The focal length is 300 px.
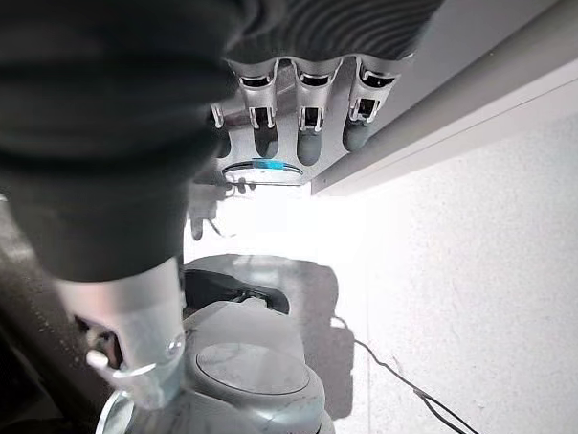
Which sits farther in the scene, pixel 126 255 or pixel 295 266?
pixel 295 266

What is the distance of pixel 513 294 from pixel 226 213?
0.647m

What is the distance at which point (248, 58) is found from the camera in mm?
101

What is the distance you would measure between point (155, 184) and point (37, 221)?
0.97 inches

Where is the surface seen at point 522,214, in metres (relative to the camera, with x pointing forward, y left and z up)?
(0.706, -0.520, 0.005)

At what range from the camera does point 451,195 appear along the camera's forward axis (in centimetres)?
67.8

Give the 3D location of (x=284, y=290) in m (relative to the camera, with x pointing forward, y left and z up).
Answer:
(0.598, 0.009, -0.148)

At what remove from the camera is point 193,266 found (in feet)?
1.879

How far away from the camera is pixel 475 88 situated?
193 millimetres

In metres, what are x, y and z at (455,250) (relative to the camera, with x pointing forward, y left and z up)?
(0.668, -0.355, -0.073)

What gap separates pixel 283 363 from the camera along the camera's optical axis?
18.1cm

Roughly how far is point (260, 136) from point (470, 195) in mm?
647

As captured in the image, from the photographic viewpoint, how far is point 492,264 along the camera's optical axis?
681 mm

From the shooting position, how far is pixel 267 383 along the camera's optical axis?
0.157 m

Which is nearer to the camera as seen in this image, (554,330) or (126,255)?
(126,255)

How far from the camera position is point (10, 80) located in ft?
0.145

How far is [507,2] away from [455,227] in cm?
60.3

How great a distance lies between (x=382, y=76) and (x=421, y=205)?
0.609 m

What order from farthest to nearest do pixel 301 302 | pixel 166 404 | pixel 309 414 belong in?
pixel 301 302 > pixel 309 414 > pixel 166 404

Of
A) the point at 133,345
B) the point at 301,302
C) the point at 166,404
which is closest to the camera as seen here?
the point at 133,345

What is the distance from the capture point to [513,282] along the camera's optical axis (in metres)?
0.686

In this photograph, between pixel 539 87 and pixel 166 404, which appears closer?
pixel 166 404

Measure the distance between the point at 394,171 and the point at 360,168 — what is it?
4.0 centimetres
